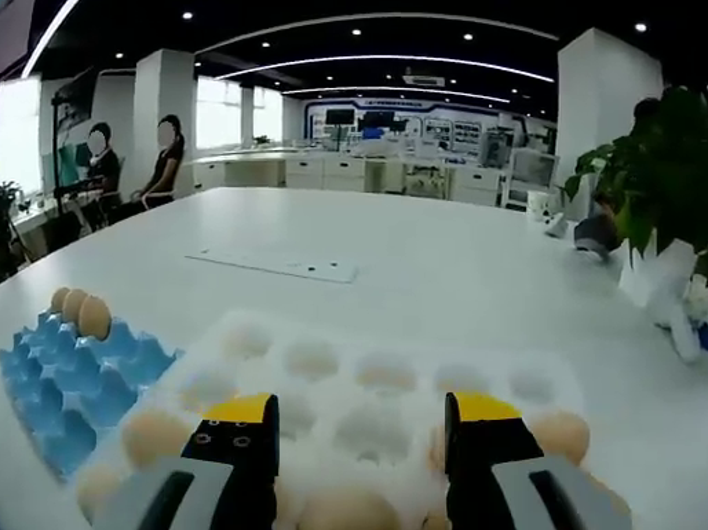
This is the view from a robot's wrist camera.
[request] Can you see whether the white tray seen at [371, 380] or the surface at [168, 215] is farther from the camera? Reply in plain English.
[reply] Comparing how far the white tray seen at [371, 380] and the surface at [168, 215] are from the camera, the farther is the surface at [168, 215].
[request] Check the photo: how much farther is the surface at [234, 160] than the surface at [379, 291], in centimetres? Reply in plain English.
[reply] Measured from the camera, the surface at [234, 160] sits behind the surface at [379, 291] by 263.8 centimetres.
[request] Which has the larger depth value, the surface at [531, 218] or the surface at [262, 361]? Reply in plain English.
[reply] Of the surface at [531, 218] and the surface at [262, 361], the one with the larger depth is the surface at [531, 218].
